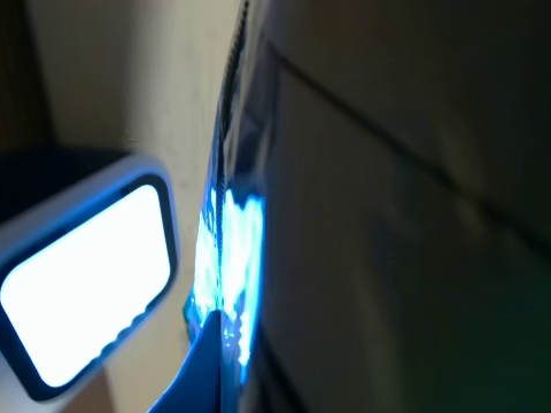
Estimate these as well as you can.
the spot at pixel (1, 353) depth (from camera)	11 cm
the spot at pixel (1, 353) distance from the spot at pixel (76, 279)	3 cm
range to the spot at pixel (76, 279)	13 cm
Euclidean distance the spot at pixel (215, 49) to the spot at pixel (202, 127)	4 cm
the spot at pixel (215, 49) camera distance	18 cm
